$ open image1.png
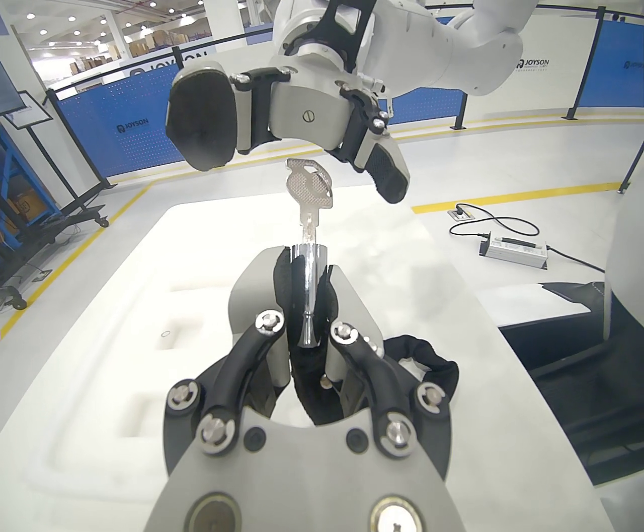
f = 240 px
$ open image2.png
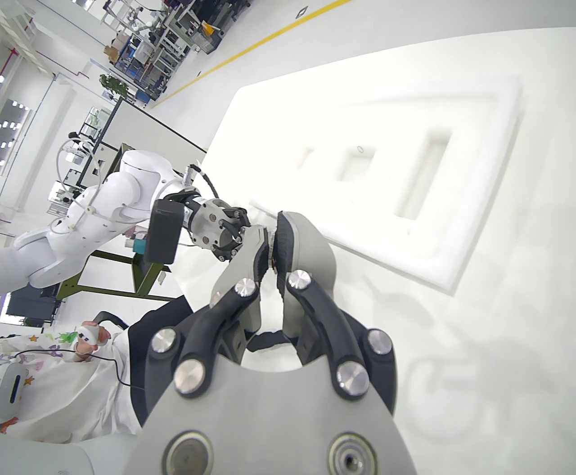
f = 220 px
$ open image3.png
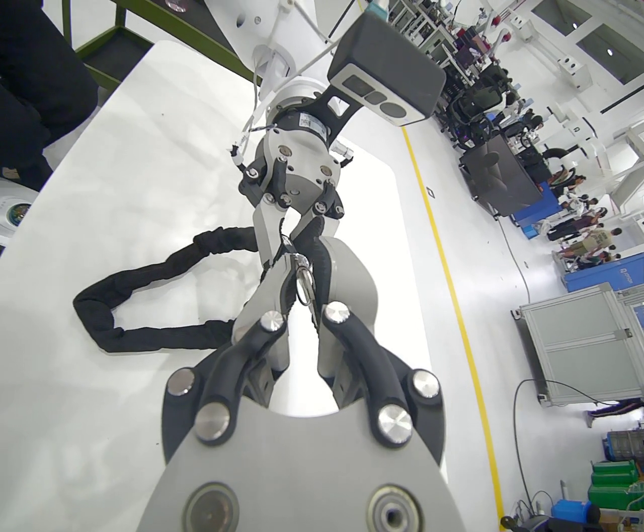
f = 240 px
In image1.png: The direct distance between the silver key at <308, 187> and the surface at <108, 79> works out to 359 centimetres.
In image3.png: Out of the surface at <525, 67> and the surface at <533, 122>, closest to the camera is the surface at <533, 122>.
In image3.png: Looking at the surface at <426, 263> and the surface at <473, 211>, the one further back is the surface at <473, 211>.
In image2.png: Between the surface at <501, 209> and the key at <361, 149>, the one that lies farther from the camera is the key at <361, 149>.
